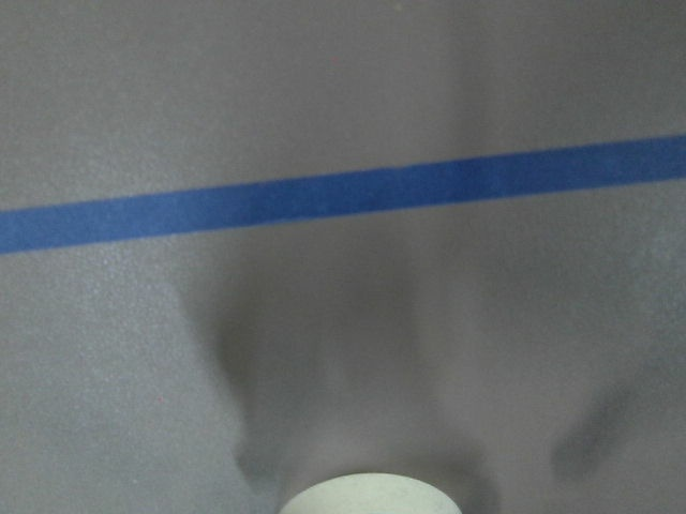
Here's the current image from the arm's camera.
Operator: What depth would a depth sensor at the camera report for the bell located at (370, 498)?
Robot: 15.8 cm.
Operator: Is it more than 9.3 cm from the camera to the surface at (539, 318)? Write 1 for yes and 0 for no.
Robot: 1
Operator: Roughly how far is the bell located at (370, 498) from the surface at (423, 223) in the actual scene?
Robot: 9.2 cm.
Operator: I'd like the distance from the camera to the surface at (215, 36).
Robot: 10.3 cm.
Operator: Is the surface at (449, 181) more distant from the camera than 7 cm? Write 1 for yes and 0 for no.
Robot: 1
